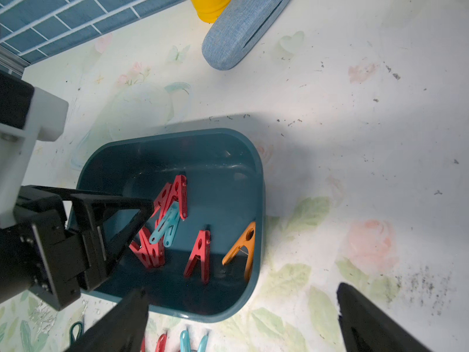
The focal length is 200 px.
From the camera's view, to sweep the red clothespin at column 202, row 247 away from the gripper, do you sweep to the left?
yes

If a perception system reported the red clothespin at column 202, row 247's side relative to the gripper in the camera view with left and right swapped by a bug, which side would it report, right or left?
right

